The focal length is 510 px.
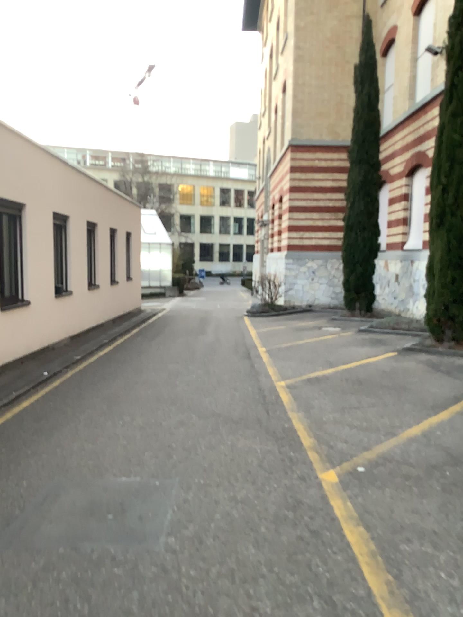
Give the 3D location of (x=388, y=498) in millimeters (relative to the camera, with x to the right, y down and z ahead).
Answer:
(1111, 1390, 3561)

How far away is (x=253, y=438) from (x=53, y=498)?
1884mm

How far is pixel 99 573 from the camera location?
8.90ft

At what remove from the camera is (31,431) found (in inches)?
191

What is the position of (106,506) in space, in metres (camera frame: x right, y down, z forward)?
(-0.86, 1.41, 3.49)

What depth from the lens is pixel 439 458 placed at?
425 centimetres

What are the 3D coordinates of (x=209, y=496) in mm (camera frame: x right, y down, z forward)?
(-150, 1406, 3645)

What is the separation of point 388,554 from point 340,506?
59 cm

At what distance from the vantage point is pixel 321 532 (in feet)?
10.2

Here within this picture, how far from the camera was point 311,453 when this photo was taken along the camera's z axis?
4359mm

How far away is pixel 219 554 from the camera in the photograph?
2.91 metres

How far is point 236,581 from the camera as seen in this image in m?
2.68

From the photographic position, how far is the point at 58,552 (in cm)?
292

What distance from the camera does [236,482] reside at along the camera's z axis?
3.88 meters
